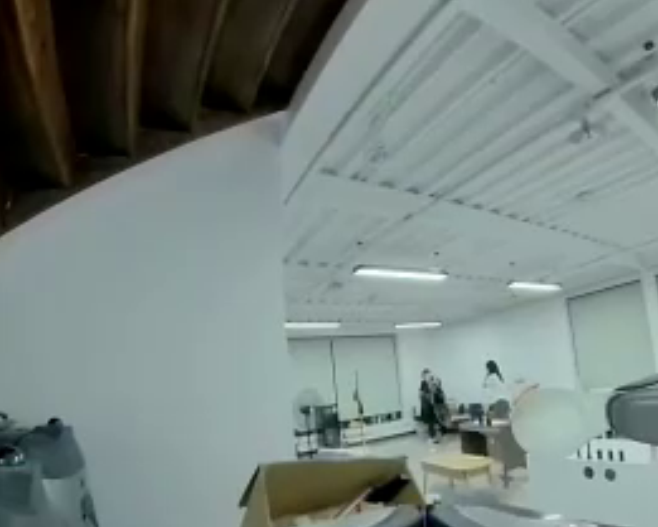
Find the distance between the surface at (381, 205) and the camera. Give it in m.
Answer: ~2.96 metres.
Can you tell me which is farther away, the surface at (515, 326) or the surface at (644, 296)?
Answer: The surface at (515, 326).
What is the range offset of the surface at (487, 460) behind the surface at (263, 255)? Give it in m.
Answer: ~1.90 metres.
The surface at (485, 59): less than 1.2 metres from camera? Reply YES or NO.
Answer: NO.
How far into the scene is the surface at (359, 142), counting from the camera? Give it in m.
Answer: ~2.34 metres.
